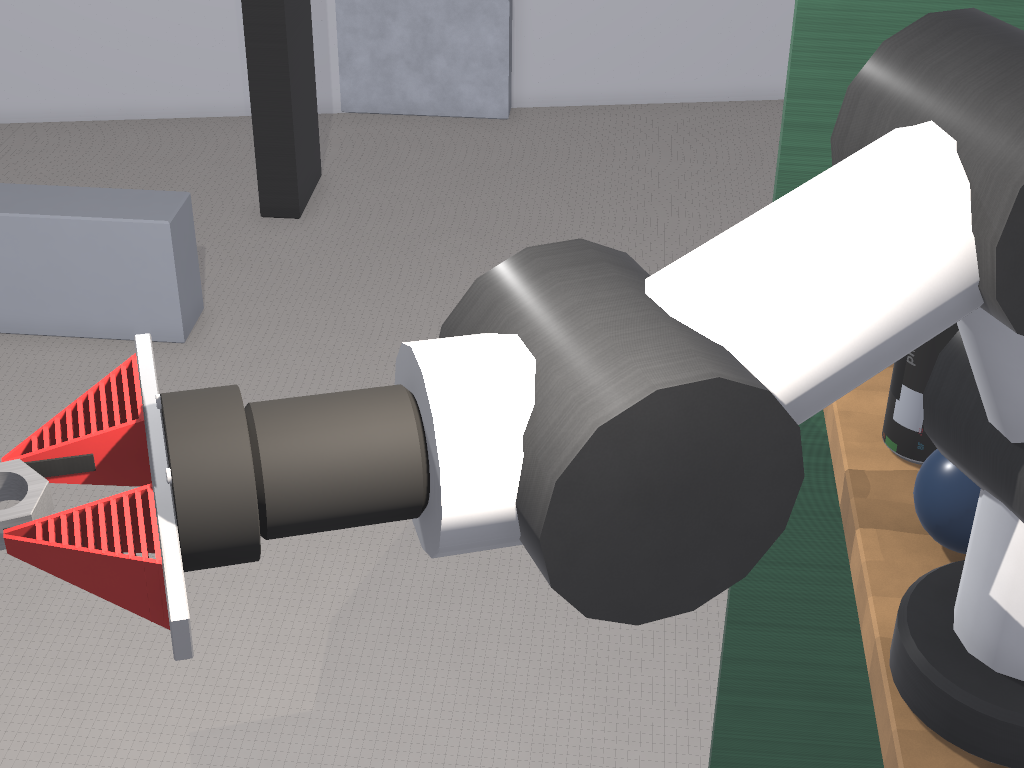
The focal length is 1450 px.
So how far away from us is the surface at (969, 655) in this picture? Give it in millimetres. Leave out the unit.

709

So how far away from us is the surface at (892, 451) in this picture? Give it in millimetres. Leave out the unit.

913

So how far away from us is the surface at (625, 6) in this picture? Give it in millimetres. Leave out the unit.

3654

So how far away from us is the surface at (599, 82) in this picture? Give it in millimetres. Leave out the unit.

3753

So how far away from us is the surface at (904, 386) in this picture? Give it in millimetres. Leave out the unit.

887

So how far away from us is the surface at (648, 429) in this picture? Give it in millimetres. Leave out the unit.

456

